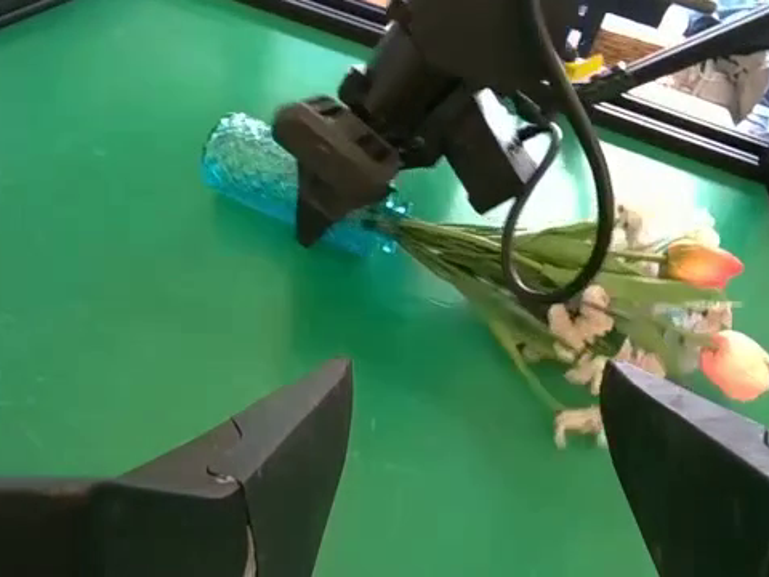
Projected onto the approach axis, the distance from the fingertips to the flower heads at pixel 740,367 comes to 172 mm.
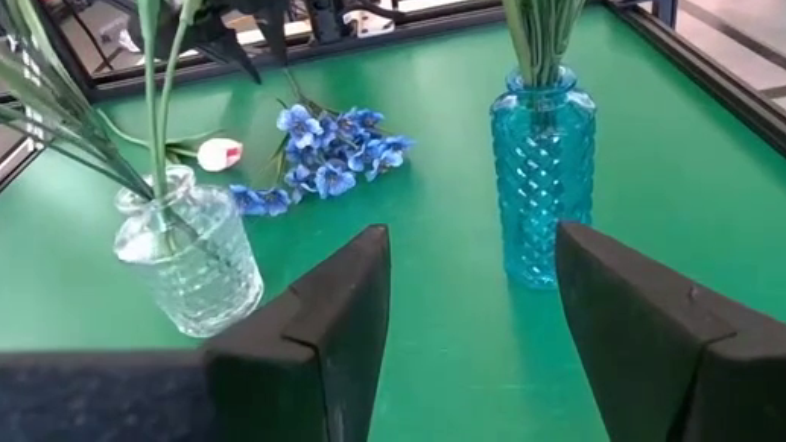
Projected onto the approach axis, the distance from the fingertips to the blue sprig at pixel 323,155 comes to 311 mm.
